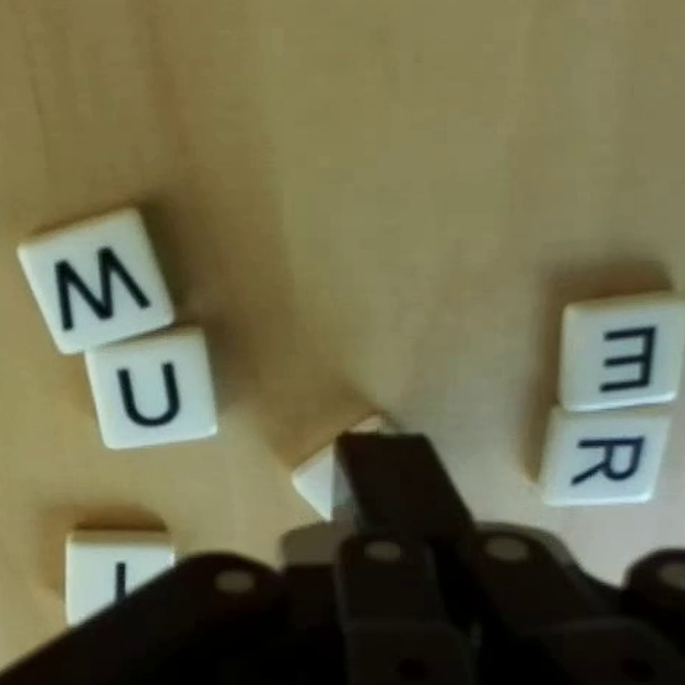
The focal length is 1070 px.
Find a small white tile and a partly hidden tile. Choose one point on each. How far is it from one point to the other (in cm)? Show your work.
Small white tile: at (89, 262), depth ≈ 15.6 cm
Partly hidden tile: at (114, 558), depth ≈ 18.4 cm
Offset in the image plane ≈ 4.8 cm
Depth offset = 18.4 - 15.6 = 2.8 cm
Straight-line distance = √(offset in the image plane² + depth offset²) = √(4.8² + 2.8²) = 5.6 cm
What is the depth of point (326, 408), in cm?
17.5
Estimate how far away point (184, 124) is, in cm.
15.0
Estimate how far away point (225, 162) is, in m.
0.153
